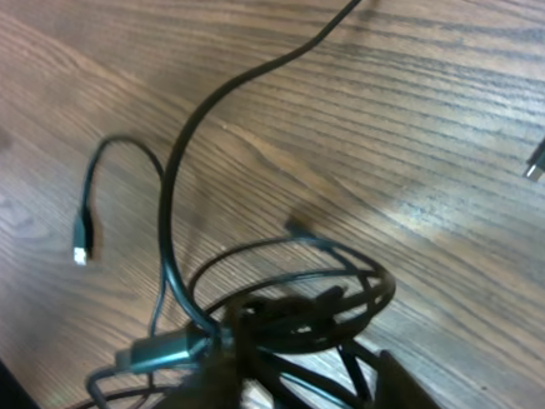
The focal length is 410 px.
Prompt: How far must the fingertips go to be at the black plug near (84, 223)? Tell me briefly.
Response: 32.9 centimeters, roughly.

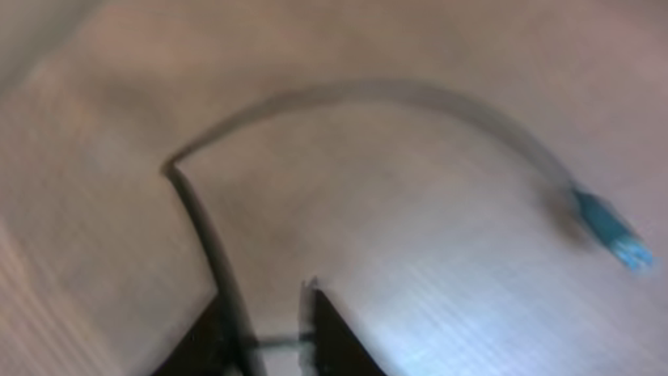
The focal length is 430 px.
Prompt: How far must the fingertips go to be at the plug? Tell me briefly.
Response: 23.5 centimeters, roughly.

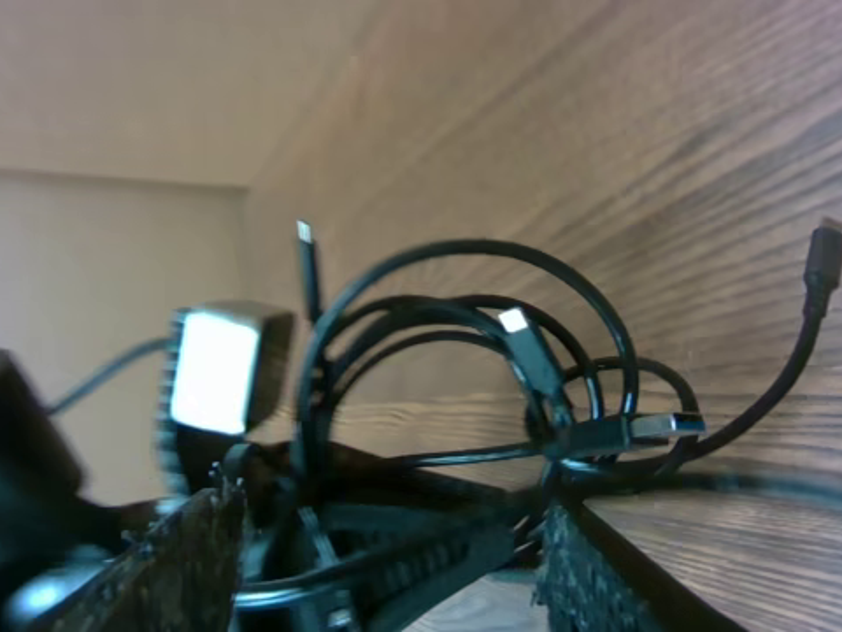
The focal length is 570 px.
Prompt: How far must the fingertips go to be at the black plug near (828, 237)? Tell me briefly.
Response: 22.7 centimeters, roughly.

